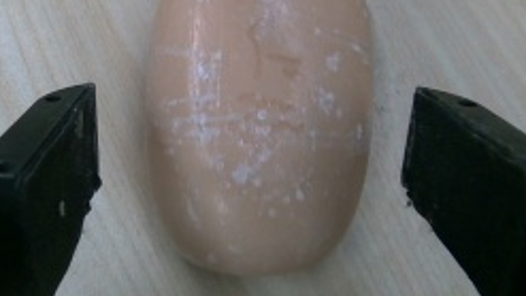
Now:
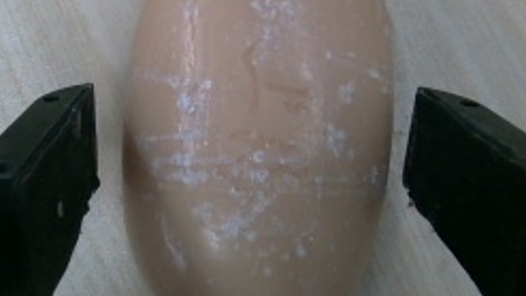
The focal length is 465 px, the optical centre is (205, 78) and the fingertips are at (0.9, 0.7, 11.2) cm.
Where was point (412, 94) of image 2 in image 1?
[397, 82]
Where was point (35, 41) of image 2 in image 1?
[66, 33]
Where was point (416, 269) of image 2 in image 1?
[401, 229]
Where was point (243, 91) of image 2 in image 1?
[248, 61]
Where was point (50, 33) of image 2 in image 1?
[78, 26]
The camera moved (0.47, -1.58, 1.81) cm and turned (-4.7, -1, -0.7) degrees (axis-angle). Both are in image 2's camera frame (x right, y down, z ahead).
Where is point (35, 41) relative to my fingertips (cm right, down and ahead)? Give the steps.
In image 1: (66, 33)
Lens distortion: small
Corrected for the turn = (66, 33) rotated by (4.7, 1, 0.7) degrees = (74, -7)
Parallax in y = -7 − 41 = -48 px
Pixels from centre = -7 − 78 = -85 px
Depth = (focal length × move down − pixels from centre × move ahead) ÷ parallax = (465 × (-1.58) − (-85) × 1.81) ÷ (-48) = (-734.7 − (-153.85)) ÷ (-48) = -580.85 ÷ (-48) = 12.1 cm
Right of the camera = (x − centre x) × depth ÷ focal length = (35 − 205) × 12.1 ÷ 465 = -4.4 cm
Down from the camera = (y − centre y) × depth ÷ focal length = (41 − 78) × 12.1 ÷ 465 = -1.0 cm
From the fingertips = (right, down, depth) − fingertips = (-4.4, -1.0, 12.1) − (0.9, 0.7, 11.2) = (-5.3, -1.7, 0.9) cm
Would the fingertips close on that exact spot? no
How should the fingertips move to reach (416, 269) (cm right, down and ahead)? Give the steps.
In image 1: (401, 229)
Lens distortion: small
Corrected for the turn = (401, 229) rotated by (4.7, 1, 0.7) degrees = (404, 191)
Parallax in y = 191 − 269 = -78 px
Pixels from centre = 191 − 78 = 113 px
Depth = (focal length × move down − pixels from centre × move ahead) ÷ parallax = (465 × (-1.58) − 113 × 1.81) ÷ (-78) = (-734.7 − 204.53) ÷ (-78) = -939.23 ÷ (-78) = 12.0 cm
Right of the camera = (x − centre x) × depth ÷ focal length = (416 − 205) × 12.0 ÷ 465 = 5.4 cm
Down from the camera = (y − centre y) × depth ÷ focal length = (269 − 78) × 12.0 ÷ 465 = 4.9 cm
From the fingertips = (right, down, depth) − fingertips = (5.4, 4.9, 12.0) − (0.9, 0.7, 11.2) = (4.5, 4.2, 0.8) cm
Would the fingertips close on that exact spot? no
